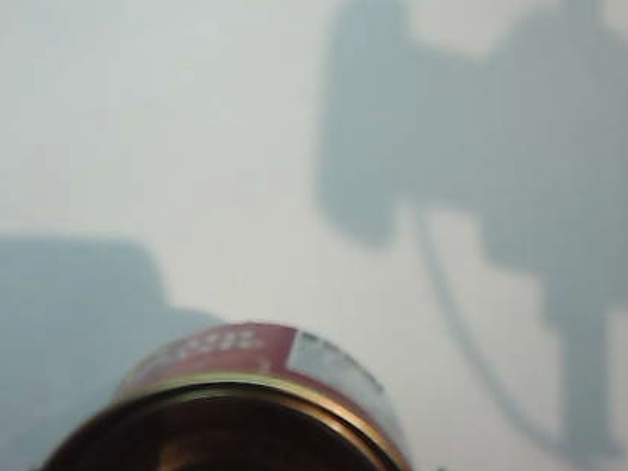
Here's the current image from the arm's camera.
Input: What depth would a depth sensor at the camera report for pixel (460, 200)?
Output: about 23.8 cm
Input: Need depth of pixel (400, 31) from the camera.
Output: about 24.7 cm
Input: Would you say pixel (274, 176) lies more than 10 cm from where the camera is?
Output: yes
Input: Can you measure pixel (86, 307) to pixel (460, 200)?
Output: about 12.6 cm
